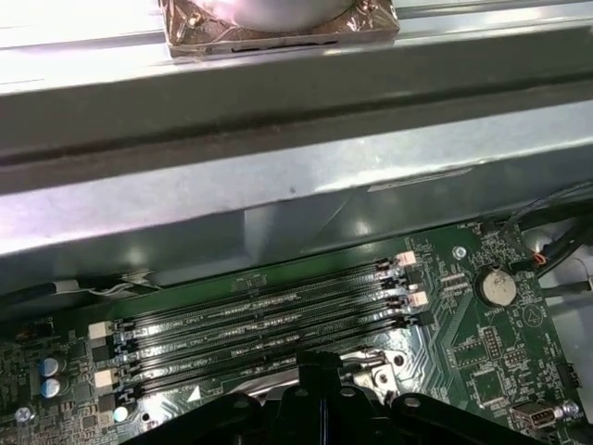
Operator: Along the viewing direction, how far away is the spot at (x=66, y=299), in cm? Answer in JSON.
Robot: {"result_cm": 16.0}
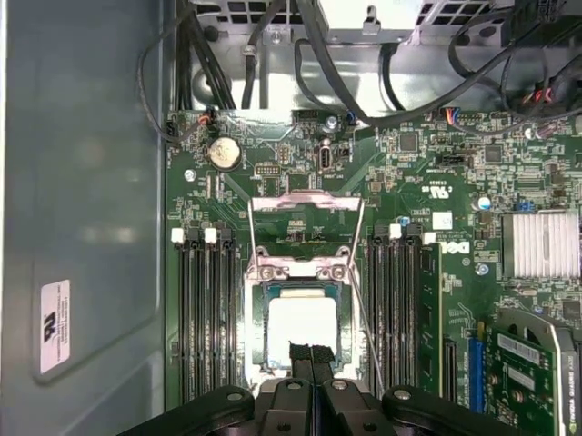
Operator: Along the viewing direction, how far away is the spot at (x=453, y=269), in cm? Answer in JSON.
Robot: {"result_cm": 24.4}
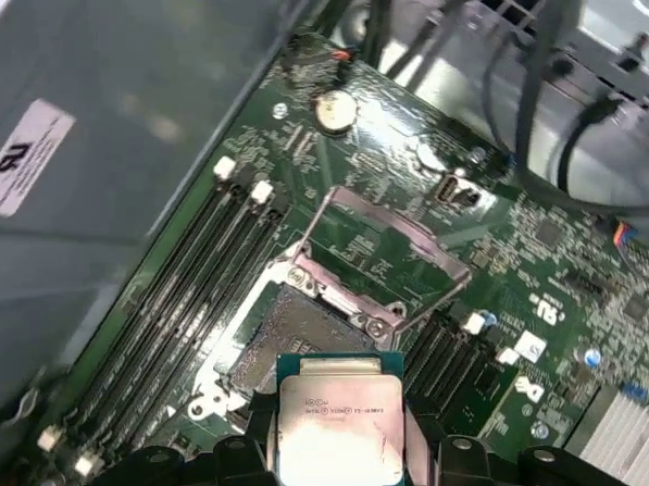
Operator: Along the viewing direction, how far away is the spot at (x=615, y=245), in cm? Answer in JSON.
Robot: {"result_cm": 20.4}
